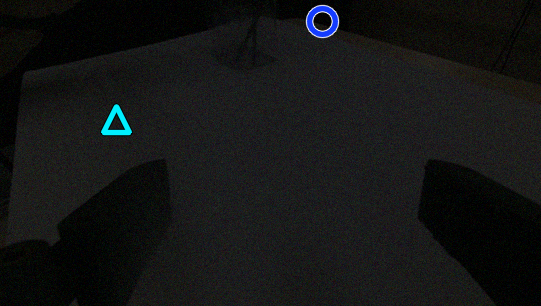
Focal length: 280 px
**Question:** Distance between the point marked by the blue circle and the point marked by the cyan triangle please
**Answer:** approximately 113.3cm

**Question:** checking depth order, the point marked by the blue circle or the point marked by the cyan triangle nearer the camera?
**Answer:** the point marked by the cyan triangle

